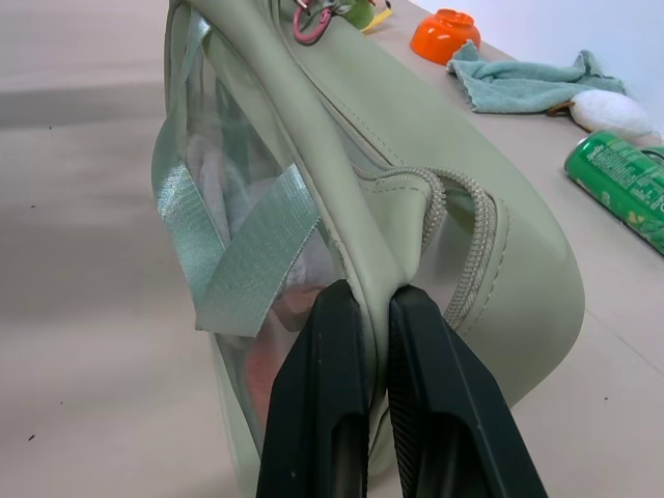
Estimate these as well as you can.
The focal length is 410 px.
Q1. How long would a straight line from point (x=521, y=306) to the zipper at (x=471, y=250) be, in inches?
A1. 0.8 inches.

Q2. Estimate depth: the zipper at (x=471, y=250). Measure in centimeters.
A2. 9.7 centimeters.

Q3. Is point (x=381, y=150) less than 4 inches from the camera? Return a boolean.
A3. False

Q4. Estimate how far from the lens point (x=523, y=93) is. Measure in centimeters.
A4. 53.8 centimeters.

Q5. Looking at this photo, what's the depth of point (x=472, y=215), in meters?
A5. 0.102 meters.

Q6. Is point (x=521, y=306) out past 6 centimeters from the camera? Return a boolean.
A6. True

